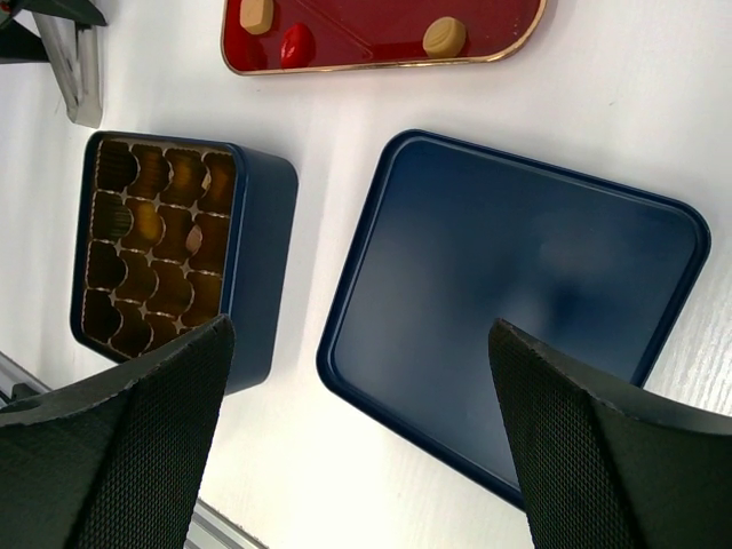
**Question:** How far forward until the jaws are level with the tray at pixel (474, 235)? [mm]
**Answer:** 111

**Question:** The tray at pixel (474, 235) sideways from the fingers: how far? [mm] Positive means right.
**Answer:** 67

**Question:** Relative to the hand, does the tan round at pixel (446, 37) fall on the left or right?
**Answer:** right

**Question:** What distance is the tan round at pixel (446, 37) from the camera at? [mm]
**Answer:** 261

